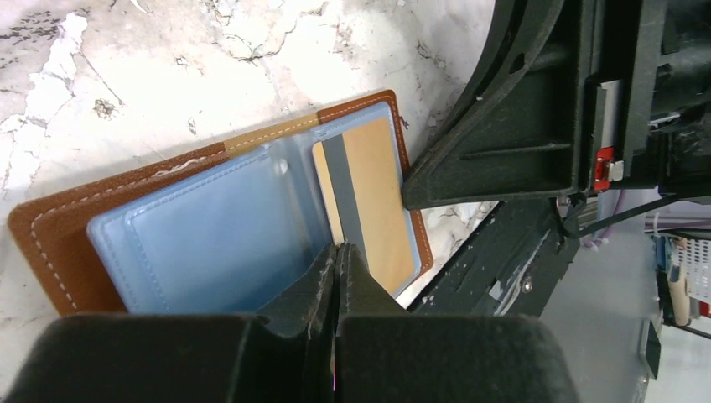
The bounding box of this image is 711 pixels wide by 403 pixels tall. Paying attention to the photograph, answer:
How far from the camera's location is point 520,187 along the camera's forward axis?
0.579 feet

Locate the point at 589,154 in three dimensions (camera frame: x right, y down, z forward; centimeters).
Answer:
(10.1, -2.2, 15.7)

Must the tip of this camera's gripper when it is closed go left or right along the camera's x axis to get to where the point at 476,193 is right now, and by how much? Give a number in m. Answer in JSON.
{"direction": "right", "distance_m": 0.066}

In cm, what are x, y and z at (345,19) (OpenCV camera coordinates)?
(-0.6, -8.8, 17.0)

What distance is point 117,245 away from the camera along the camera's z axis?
9.6 centimetres

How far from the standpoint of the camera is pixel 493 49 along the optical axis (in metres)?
0.173

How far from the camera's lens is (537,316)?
1.065 feet

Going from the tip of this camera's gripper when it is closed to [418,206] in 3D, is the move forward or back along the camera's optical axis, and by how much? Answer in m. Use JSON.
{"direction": "forward", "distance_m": 0.035}

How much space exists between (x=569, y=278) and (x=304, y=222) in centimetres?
34.7

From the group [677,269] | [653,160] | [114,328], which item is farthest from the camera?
[677,269]

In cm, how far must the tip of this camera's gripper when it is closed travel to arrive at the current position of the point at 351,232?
1.1

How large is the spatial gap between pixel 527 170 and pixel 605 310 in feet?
1.365

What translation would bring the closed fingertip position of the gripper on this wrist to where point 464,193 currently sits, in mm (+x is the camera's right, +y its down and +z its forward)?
(60, -25, 32)

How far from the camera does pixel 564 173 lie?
0.552 feet

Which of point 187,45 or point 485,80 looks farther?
point 485,80

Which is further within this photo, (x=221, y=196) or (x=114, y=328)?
(x=221, y=196)

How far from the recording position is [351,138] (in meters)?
0.154

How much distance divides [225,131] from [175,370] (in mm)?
115

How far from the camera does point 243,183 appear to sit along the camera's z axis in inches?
4.79

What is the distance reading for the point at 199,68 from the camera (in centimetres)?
12.6

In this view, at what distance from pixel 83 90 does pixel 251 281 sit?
0.076 meters

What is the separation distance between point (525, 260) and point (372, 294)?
0.845ft

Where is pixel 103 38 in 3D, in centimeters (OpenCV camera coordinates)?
(-7.7, -5.0, 10.7)

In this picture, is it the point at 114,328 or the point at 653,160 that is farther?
the point at 653,160

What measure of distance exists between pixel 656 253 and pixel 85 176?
2.910 ft

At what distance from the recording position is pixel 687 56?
0.494 ft

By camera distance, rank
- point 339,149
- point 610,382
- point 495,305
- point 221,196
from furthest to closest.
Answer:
point 610,382 → point 495,305 → point 339,149 → point 221,196
